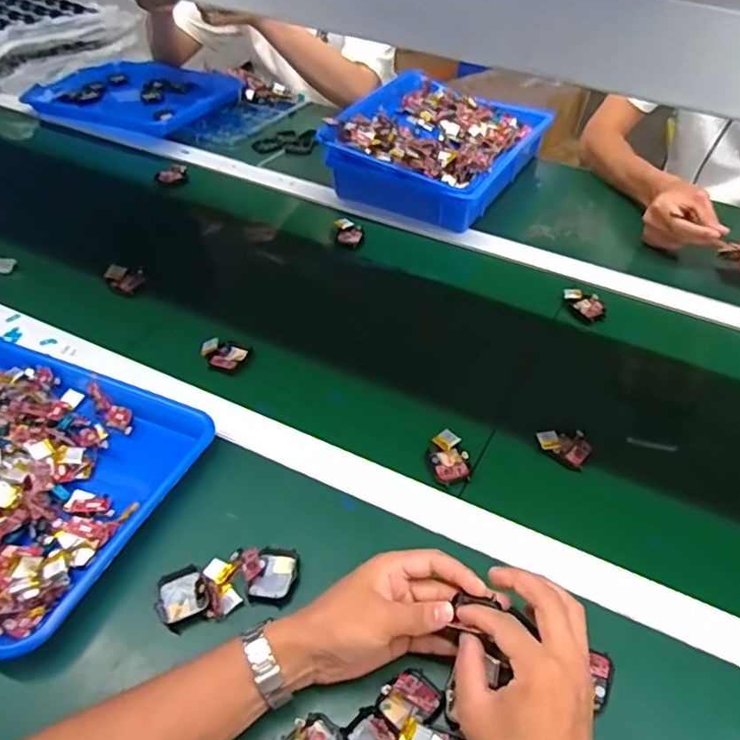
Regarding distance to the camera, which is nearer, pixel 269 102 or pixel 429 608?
pixel 429 608

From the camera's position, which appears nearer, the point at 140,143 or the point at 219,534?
the point at 219,534

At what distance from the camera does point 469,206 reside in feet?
2.646

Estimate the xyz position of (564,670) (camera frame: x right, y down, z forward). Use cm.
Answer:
(11.5, 17.9, 32.9)

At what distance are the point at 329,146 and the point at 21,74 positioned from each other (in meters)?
0.677

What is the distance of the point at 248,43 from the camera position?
1265mm

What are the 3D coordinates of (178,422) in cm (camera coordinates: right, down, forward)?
(-17.7, 5.2, 57.2)

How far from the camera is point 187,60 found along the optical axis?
122.3cm

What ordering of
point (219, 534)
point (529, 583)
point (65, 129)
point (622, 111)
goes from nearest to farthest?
1. point (529, 583)
2. point (219, 534)
3. point (622, 111)
4. point (65, 129)

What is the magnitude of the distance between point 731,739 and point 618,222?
27.22 inches

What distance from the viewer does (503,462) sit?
0.554 meters

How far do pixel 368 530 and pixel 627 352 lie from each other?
85.0 cm

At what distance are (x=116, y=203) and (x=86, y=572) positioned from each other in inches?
34.72

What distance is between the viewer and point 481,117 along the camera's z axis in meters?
0.970

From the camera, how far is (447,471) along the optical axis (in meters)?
0.546

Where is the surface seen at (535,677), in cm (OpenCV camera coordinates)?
(9.7, 18.1, 32.7)

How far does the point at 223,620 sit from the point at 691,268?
75.4cm

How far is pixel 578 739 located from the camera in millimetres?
323

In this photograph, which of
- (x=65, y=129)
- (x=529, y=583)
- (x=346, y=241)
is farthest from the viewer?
(x=65, y=129)

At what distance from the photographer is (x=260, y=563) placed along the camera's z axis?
1.578 feet

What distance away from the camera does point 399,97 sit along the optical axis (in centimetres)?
98.0

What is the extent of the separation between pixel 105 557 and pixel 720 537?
51.5 cm

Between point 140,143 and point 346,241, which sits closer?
point 346,241
